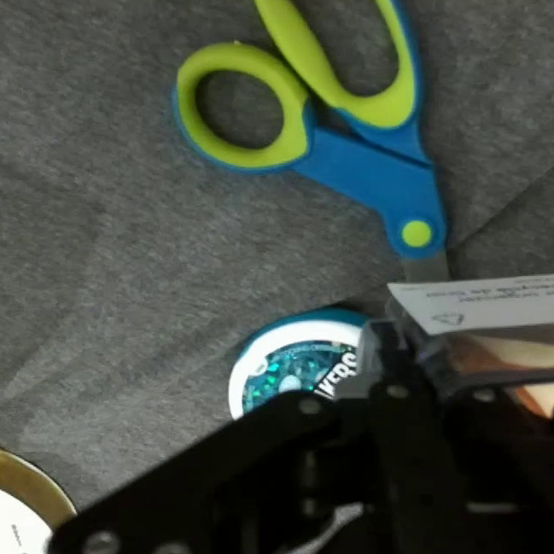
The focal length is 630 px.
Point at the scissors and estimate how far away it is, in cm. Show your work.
Pixel: (374, 166)
Edge pixels: (208, 158), (418, 123)
Size in pixels = √((418 - 208)² + (158 - 123)²) = 213 px
Physical size ≈ 7.4 cm
Distance = focal length · physical size / size in pixels = 630 · 7.4 / 213 = 21.9 cm
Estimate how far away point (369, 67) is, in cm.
21.1
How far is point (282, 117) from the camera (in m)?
0.223
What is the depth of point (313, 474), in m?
0.120
